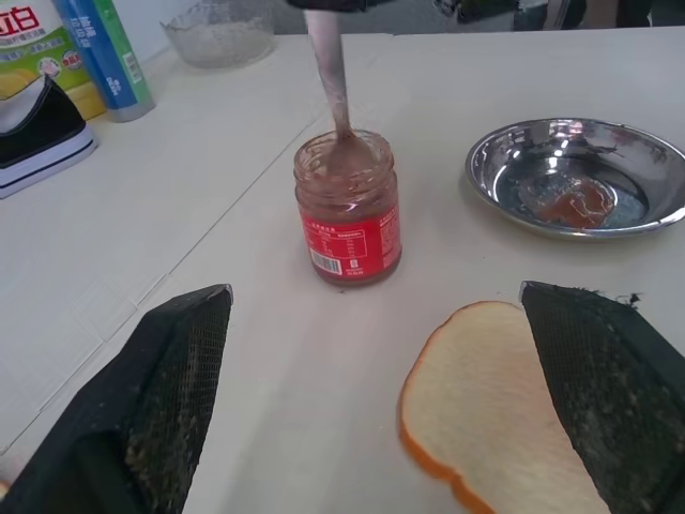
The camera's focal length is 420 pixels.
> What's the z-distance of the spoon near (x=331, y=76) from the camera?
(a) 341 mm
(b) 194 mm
b
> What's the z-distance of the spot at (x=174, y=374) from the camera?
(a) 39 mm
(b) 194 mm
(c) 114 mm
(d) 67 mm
d
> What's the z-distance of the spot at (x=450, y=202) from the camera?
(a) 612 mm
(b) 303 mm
b
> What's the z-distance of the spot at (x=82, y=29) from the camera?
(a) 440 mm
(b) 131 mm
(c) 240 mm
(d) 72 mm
a
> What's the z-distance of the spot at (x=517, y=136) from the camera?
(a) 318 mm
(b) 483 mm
a
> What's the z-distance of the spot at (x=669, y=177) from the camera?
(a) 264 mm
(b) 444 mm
a
